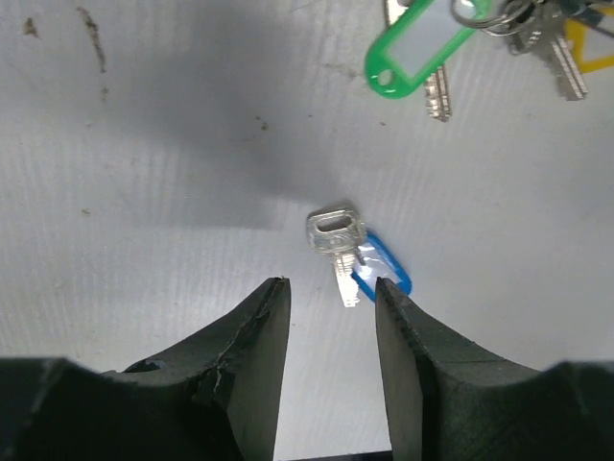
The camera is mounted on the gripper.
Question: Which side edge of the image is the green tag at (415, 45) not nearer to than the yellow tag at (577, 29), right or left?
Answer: right

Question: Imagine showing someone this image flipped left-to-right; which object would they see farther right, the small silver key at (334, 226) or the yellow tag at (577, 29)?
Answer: the small silver key

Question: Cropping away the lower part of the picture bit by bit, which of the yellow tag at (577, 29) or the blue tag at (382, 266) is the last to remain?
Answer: the yellow tag

